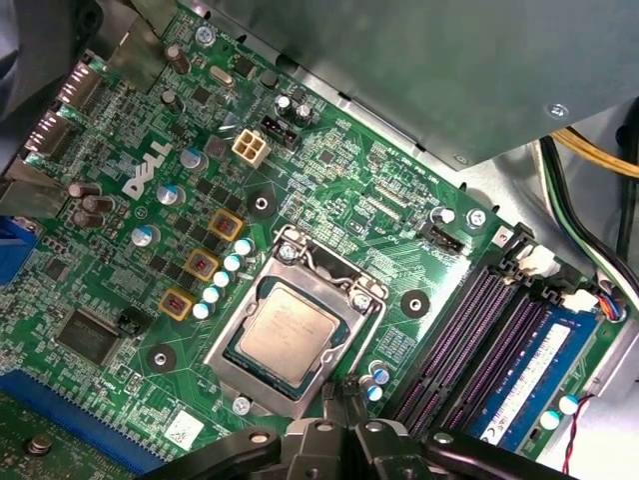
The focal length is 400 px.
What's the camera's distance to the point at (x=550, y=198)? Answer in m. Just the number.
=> 0.16
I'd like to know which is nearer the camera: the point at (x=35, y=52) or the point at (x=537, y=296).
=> point at (x=35, y=52)
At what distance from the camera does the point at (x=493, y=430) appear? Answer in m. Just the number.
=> 0.15
